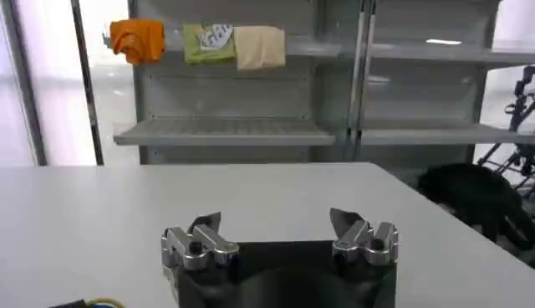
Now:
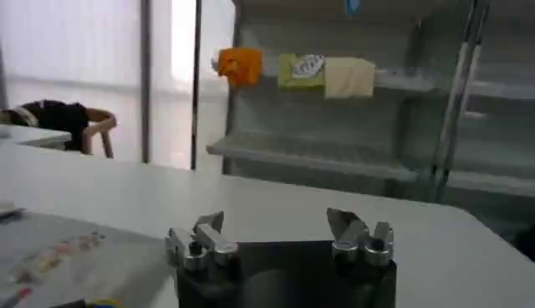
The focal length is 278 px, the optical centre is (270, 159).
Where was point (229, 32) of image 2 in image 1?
[122, 3]
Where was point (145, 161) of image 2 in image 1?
[43, 163]
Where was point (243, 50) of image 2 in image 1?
[140, 22]
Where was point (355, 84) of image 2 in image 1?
[267, 54]
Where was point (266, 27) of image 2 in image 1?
out of view
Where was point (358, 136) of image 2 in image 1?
[277, 107]
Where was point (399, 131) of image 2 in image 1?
[316, 98]
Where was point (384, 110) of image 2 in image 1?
[299, 79]
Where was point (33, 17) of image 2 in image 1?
out of view
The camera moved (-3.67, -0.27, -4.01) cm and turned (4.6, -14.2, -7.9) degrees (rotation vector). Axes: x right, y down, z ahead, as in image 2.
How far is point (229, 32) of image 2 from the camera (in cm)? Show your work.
Match in image 1: (122, 3)
Lens distortion: small
Corrected for the turn = (122, 3) rotated by (-4.6, 14.2, 7.9) degrees = (223, 30)
Disparity in x = 223 - 229 = -6 px, too small to triangulate
Estimated depth ≈ 166.4 cm
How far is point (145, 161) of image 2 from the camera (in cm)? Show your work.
Match in image 1: (43, 163)
Lens distortion: small
Corrected for the turn = (43, 163) rotated by (-4.6, 14.2, 7.9) degrees = (140, 161)
Disparity in x = 140 - 145 = -5 px, too small to triangulate
Estimated depth ≈ 208.8 cm
